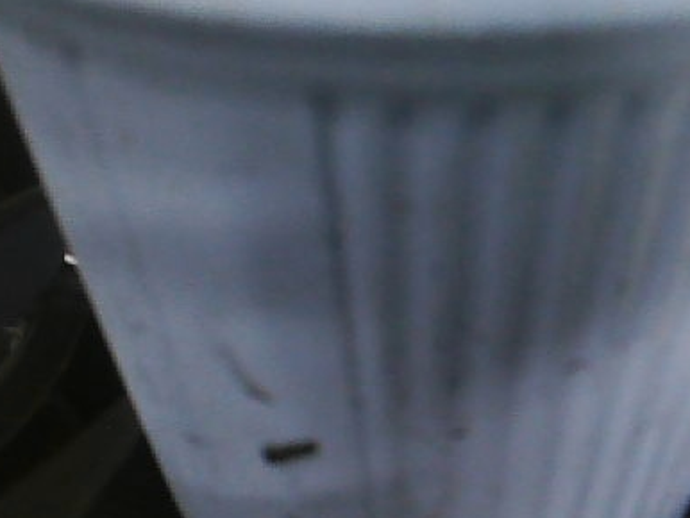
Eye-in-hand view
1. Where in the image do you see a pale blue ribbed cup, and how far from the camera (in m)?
(433,195), 0.052 m
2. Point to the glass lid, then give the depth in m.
No glass lid in view.
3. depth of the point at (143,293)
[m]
Around 0.064 m.
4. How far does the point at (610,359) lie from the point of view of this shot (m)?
Around 0.060 m.
